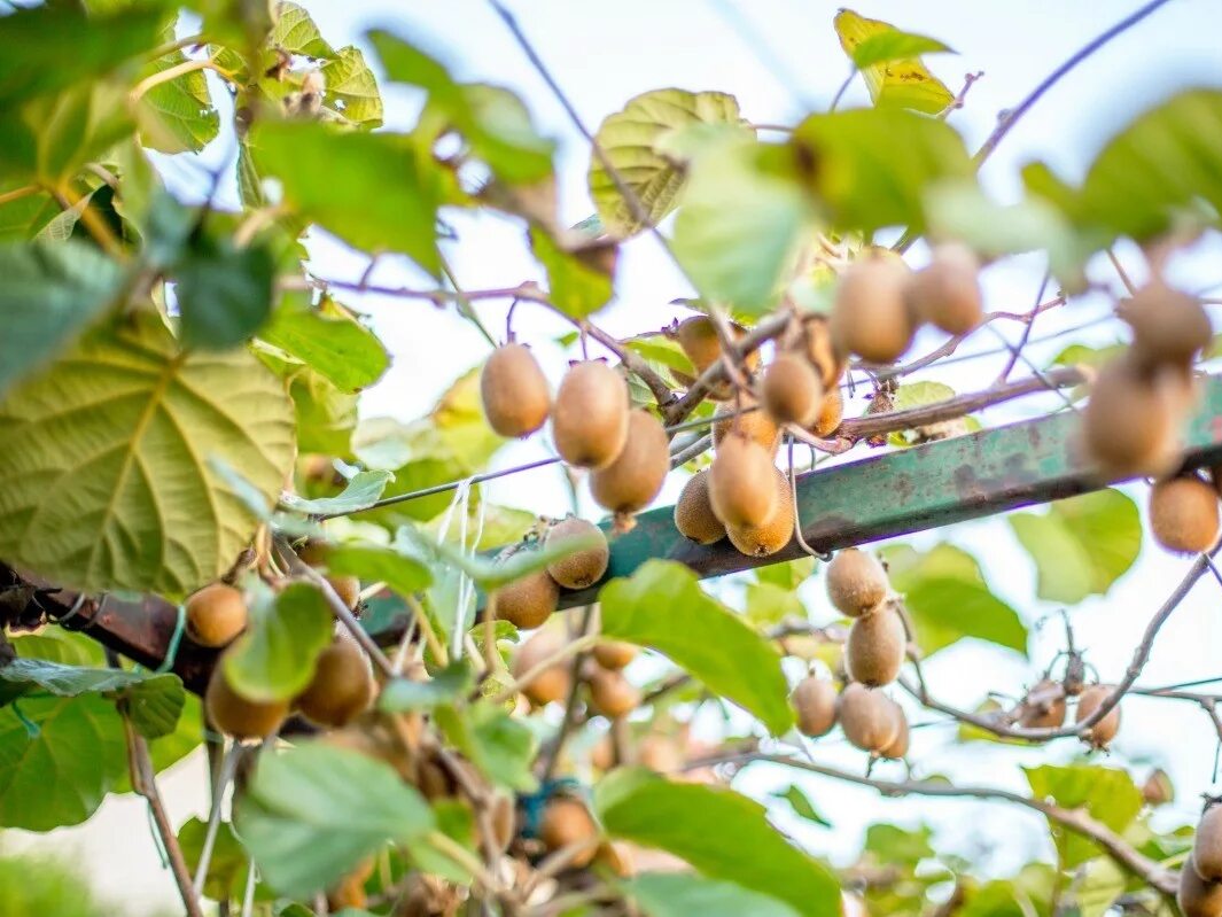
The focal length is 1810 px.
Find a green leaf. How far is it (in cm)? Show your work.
Location: (321, 815)
Edge pixels: (240, 832), (420, 797)
Apparent span = √((420 - 240)² + (832 - 797)²) = 183 px
Real span ≈ 9.4 cm
Depth = focal length × real span / apparent span = 1810 × 9.4 / 183 = 93.0 cm
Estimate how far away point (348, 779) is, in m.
0.94
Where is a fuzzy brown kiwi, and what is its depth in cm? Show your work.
Location: (1131, 421)
Edge pixels: (1118, 358), (1142, 474)
Apparent span = √((1142 - 1118)² + (474 - 358)²) = 118 px
Real span ≈ 5.8 cm
Depth = focal length × real span / apparent span = 1810 × 5.8 / 118 = 89.0 cm
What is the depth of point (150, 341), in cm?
114.2
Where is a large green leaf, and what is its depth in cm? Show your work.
Location: (698, 638)
Edge pixels: (617, 579), (792, 710)
Apparent span = √((792 - 617)² + (710 - 579)²) = 219 px
Real span ≈ 14.0 cm
Depth = focal length × real span / apparent span = 1810 × 14.0 / 219 = 115.7 cm
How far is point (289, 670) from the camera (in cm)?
101.9
